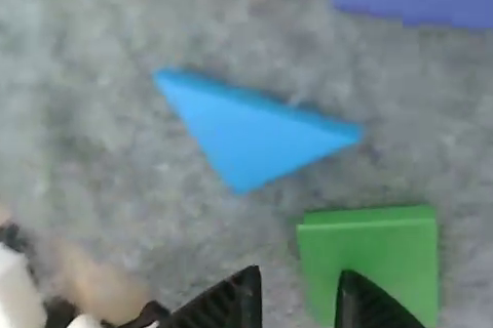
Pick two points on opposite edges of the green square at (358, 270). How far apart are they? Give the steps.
True size ≈ 3.5 cm
Opposite edges: (303, 272), (438, 268)
Size in pixels = √((438 - 303)² + (272 - 268)²) = 135 px
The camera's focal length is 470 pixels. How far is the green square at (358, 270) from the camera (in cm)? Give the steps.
Distance = focal length × true size / size in pixels = 470 × 3.5 / 135 = 12.2 cm
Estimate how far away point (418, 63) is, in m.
0.100
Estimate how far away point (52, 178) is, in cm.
13.1
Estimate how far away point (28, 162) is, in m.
0.129
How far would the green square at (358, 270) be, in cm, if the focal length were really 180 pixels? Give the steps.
Distance = focal length × true size / size in pixels = 180 × 3.5 / 135 = 4.7 cm
